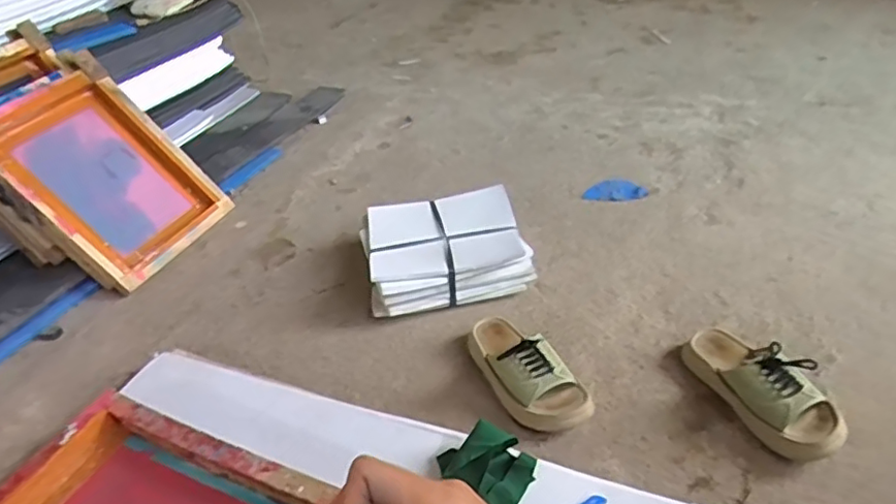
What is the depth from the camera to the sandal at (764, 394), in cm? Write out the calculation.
Opposite edges: (708, 328), (833, 454)
True size across the line of sight ≈ 24.3 cm
Size in the image = √((833 − 708)² + (454 − 328)²) = 177 px
Focal length ≈ 610 px
Depth = focal length × true size / size in the image = 610 × 24.3 / 177 = 83.7 cm
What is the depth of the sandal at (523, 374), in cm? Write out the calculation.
Opposite edges: (481, 320), (569, 429)
True size across the line of sight ≈ 20.7 cm
Size in the image = √((569 − 481)² + (429 − 320)²) = 140 px
Depth = focal length × true size / size in the image = 610 × 20.7 / 140 = 90.2 cm
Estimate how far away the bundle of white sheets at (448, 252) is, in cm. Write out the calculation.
Opposite edges: (369, 278), (533, 250)
True size across the line of sight ≈ 30.9 cm
Size in the image = √((533 − 369)² + (278 − 250)²) = 166 px
Depth = focal length × true size / size in the image = 610 × 30.9 / 166 = 113.5 cm
